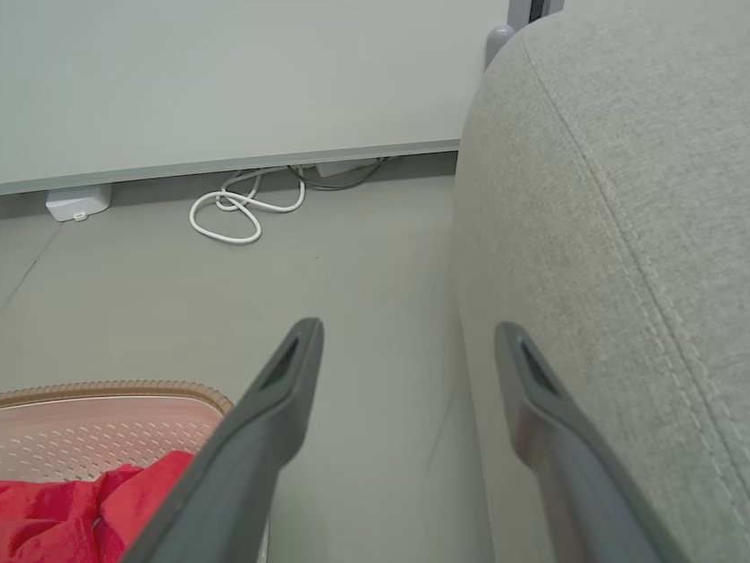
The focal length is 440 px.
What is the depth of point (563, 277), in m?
0.192
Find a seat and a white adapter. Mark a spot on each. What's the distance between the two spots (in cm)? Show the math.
Seat: at (737, 261), depth: about 14.4 cm
White adapter: at (78, 200), depth: about 72.5 cm
Gap across the image: about 69.6 cm
Depth gap = 72.5 - 14.4 = 58.1 cm
Distance = sqrt(gap across the image^2 + depth gap^2) = sqrt(69.6^2 + 58.1^2) = 90.7 cm
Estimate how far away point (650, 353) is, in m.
0.146
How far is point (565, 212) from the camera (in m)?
0.203
